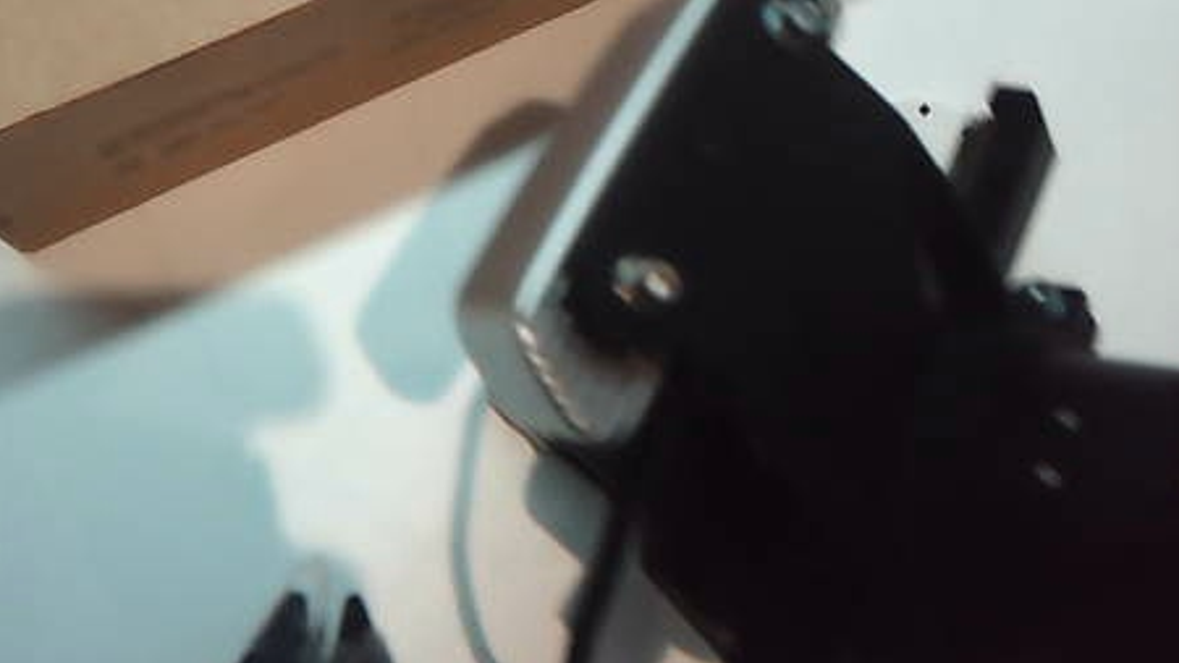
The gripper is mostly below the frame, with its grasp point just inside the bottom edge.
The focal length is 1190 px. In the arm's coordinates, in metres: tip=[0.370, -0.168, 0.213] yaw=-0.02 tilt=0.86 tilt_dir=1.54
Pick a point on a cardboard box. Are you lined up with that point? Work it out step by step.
Cardboard box: pixel (64, 74)
Going straight down, the gripper lands at: (378, 623)
Error right in the image ≈ -0.060 m
Error up in the image ≈ 0.096 m
Image right, in the arm's axes = (cos(yaw), sin(yaw)) = (cos(-0.02), sin(-0.02)) = (1.000, -0.020)
Image up, in the arm's axes = (-sin(yaw), cos(yaw)) = (0.020, 1.000)
Move = error right × image right + error up × image up = -0.060 × (1.000, -0.020) + 0.096 × (0.020, 1.000) = (-0.058, 0.097) m
Goal = tip + move = (0.370, -0.168) + (-0.058, 0.097) = (0.312, -0.071) m
Length of the move = √((-0.058)² + 0.097²) = 0.113 m
Lined up (within 0.02 m)? 0.113 ≥ 0.02, so no
